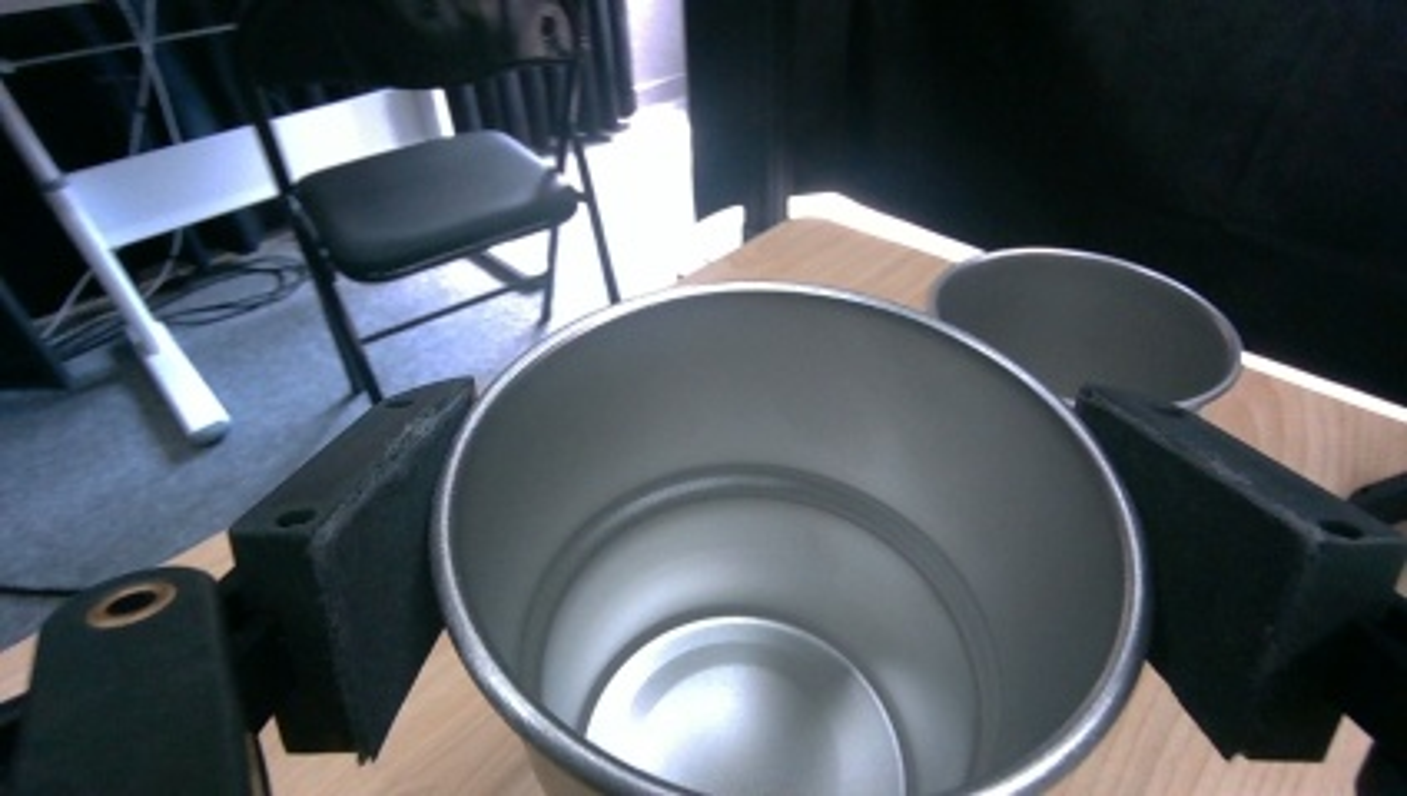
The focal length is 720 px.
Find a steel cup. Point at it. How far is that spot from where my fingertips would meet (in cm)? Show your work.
Where the fingertips would meet: at (765, 446), depth ≈ 11.4 cm
Steel cup: at (781, 548), depth ≈ 12.8 cm
Forward = object depth - fingertip depth = 12.8 - 11.4 = 1.4 cm
Right of the fingertips ≈ 0.4 cm
Down from the fingertips ≈ 1.9 cm
Distance = sqrt(forward^2 + right^2 + down^2) = sqrt(1.4^2 + 0.4^2 + 1.9^2) = 2.4 cm
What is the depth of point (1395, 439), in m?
0.390
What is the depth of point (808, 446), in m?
0.121
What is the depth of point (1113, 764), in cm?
26.5
